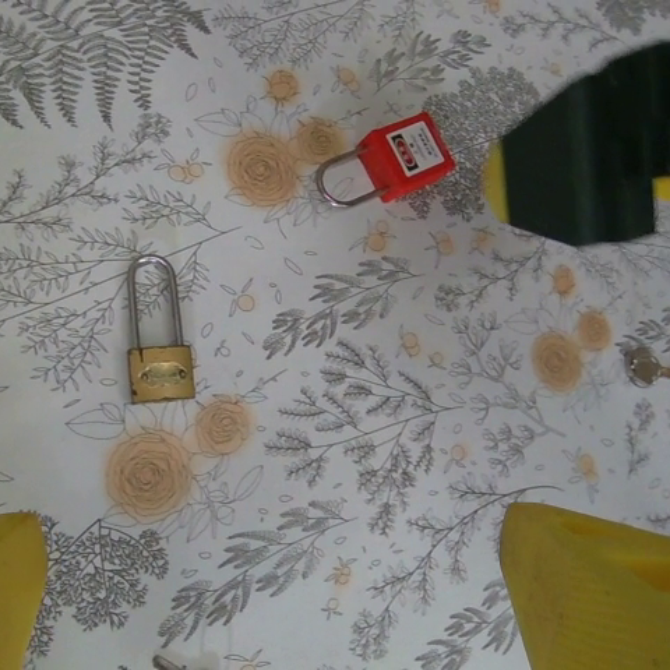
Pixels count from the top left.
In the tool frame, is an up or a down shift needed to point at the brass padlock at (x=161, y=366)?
Move the gripper down.
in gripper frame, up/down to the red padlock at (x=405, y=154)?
Offset is 1.2 in up.
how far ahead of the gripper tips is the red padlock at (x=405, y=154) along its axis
About 10.1 in, forward only.
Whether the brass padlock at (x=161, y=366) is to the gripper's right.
No
